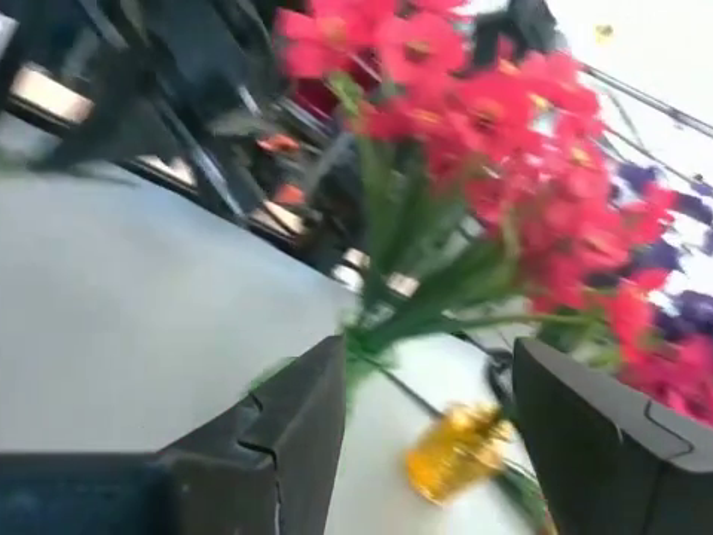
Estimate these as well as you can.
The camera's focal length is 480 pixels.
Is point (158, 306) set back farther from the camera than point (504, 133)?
yep
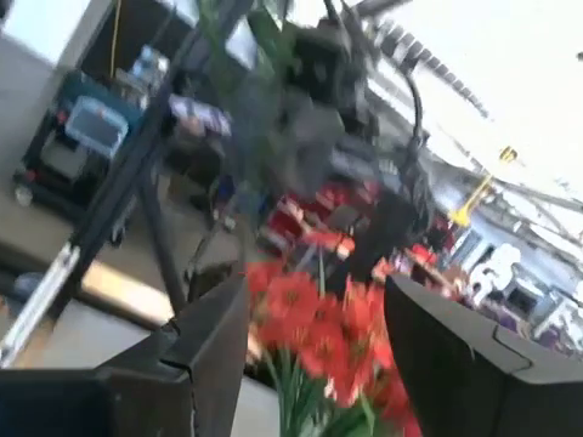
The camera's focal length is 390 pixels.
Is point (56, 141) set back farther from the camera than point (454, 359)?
yep
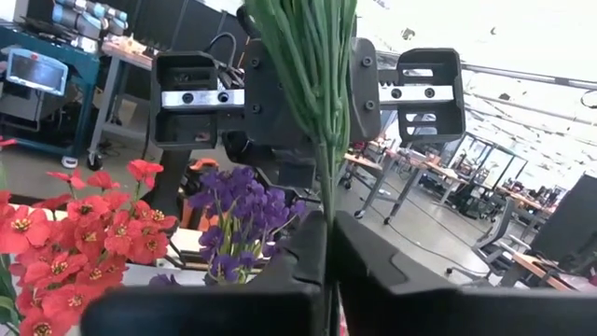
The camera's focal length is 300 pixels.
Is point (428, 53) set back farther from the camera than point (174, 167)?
nope
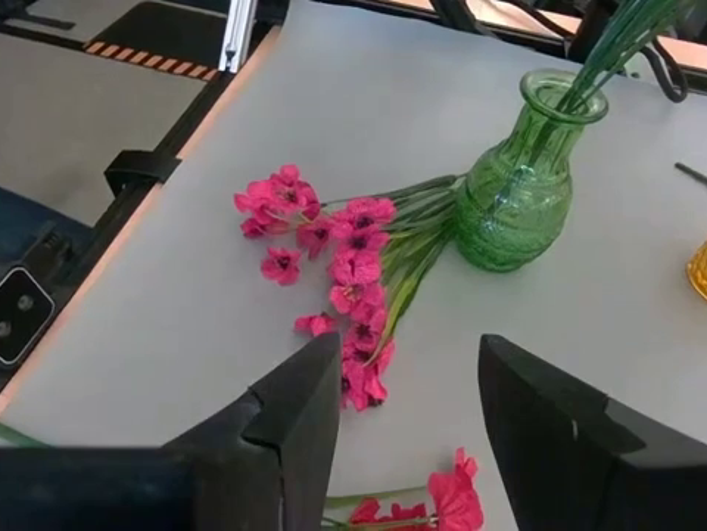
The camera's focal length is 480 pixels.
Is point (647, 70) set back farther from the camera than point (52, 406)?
yep
